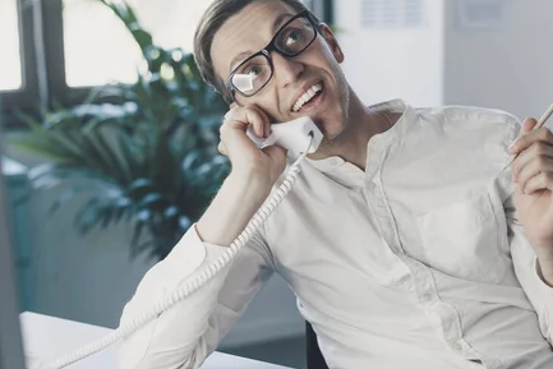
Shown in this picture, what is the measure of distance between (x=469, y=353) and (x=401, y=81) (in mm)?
2086

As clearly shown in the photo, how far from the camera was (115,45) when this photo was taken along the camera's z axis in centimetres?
350

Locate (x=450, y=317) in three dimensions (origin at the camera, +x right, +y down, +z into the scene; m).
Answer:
(0.26, 0.20, 1.49)

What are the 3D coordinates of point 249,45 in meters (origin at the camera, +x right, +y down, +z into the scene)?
(-0.04, -0.22, 1.57)

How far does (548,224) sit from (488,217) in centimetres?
17

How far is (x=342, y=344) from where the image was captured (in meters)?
1.55

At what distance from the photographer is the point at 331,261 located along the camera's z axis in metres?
1.54

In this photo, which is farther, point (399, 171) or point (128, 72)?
point (128, 72)

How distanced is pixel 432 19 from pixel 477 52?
20 centimetres

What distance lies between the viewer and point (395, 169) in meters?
1.60

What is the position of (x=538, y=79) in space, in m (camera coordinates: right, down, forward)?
(0.92, -0.37, 3.48)

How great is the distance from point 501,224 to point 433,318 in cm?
19

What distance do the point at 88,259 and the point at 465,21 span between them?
5.01ft

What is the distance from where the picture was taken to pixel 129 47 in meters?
3.52

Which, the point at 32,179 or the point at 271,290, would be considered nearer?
the point at 32,179

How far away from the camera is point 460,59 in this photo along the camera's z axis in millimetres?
3308

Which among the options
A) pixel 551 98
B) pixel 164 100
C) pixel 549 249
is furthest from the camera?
pixel 551 98

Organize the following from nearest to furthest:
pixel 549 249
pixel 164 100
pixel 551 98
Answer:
pixel 549 249 → pixel 164 100 → pixel 551 98

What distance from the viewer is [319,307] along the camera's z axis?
1.57 m

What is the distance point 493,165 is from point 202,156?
60.9 inches

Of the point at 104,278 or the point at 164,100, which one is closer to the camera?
the point at 164,100

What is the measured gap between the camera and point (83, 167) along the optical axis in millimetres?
3040

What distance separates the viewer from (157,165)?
298 centimetres
